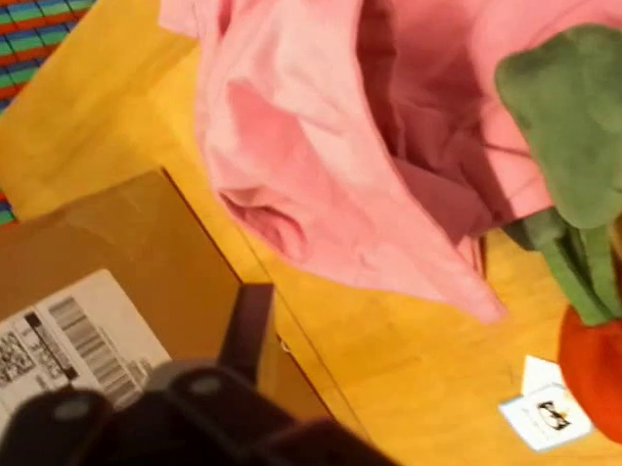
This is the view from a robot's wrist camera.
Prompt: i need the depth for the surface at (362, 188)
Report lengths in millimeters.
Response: 278 mm.

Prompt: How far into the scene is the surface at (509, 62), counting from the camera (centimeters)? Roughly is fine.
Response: 27 cm.

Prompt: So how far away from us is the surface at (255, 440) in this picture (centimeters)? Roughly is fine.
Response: 10 cm.

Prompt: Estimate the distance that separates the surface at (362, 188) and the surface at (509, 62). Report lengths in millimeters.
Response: 72 mm.

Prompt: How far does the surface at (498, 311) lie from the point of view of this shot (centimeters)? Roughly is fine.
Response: 28 cm.

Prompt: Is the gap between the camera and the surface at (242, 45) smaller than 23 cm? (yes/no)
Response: No.

